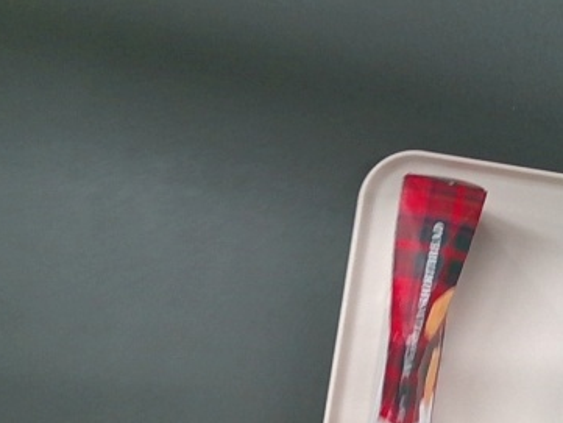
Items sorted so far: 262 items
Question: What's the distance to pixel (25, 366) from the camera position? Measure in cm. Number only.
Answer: 41

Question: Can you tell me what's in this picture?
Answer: A long red plaid package with pictures of what look like cookies lies in a pale tray on a dark grey-green surface.

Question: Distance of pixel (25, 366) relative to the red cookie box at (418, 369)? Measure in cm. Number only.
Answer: 27

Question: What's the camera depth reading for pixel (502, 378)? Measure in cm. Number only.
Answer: 36

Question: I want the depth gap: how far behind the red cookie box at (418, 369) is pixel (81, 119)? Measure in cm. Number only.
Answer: 15

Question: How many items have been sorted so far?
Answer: So far, 262 items have been sorted.

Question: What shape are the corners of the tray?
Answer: The one visible corner of the tray is rounded.

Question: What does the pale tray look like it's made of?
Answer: It looks like it is made of smooth plastic.

